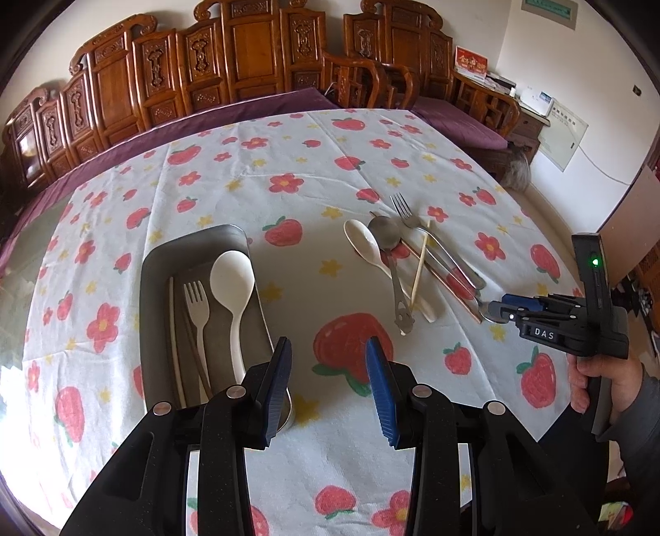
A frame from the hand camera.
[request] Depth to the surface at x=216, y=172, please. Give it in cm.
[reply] 39.7
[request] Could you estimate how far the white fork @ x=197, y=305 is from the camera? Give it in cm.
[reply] 24.5
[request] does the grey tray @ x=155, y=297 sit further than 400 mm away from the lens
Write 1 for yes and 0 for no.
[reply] 0
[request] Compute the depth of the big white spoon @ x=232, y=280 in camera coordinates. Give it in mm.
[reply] 256
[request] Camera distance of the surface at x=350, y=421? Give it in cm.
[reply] 20.6
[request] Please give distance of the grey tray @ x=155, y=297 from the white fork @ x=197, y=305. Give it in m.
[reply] 0.052
